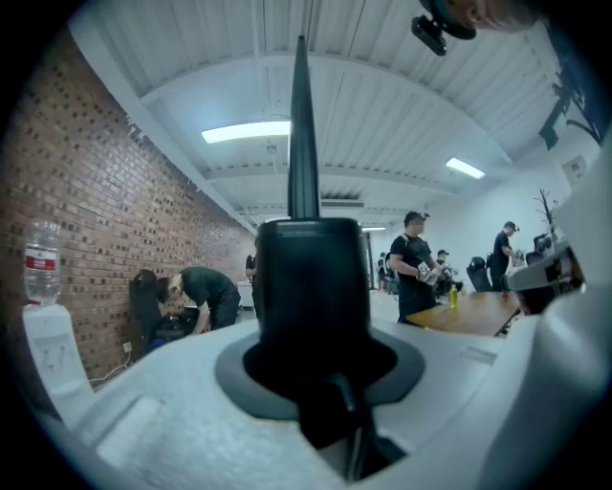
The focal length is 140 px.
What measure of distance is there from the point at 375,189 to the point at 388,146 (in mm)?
1177

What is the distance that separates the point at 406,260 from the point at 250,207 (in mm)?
3251

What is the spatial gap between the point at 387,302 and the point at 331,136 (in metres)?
3.730

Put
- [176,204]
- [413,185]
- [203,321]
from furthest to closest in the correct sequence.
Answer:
[413,185] → [176,204] → [203,321]

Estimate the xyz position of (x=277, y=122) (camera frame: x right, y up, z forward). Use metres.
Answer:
(-0.256, 0.996, 0.962)

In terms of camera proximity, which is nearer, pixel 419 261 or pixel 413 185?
pixel 419 261

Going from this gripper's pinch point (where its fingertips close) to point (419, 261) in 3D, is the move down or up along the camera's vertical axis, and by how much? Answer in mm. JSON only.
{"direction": "down", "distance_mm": 124}

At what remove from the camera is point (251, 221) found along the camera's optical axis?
3653 mm

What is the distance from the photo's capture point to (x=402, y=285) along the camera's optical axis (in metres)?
1.194

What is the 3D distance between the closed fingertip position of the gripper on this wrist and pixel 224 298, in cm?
122.9

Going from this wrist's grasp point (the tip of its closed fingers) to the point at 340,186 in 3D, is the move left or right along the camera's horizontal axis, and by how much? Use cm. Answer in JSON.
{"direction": "right", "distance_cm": 60.4}

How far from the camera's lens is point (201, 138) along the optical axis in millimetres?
1258

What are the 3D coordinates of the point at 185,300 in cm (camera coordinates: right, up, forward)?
(-150.6, -70.4, 136.1)

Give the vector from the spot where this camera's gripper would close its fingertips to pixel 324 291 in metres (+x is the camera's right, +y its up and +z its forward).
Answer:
(-0.001, 0.031, -0.044)

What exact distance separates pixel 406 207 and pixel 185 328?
16.373 ft

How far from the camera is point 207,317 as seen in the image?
0.868 metres

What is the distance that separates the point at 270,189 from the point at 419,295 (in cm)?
276.3

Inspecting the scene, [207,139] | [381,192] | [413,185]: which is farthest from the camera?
[381,192]

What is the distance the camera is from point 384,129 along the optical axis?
4.464 feet

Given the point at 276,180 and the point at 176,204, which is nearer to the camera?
the point at 176,204

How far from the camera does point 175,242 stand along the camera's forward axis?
50.42 inches

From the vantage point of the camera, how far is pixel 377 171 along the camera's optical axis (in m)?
2.138

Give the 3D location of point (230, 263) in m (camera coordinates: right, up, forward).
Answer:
(-1.593, -0.419, 2.713)

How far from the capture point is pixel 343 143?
1.626 m

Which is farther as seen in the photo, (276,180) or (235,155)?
(276,180)

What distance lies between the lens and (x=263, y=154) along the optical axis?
1.758m

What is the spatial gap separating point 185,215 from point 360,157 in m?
2.520
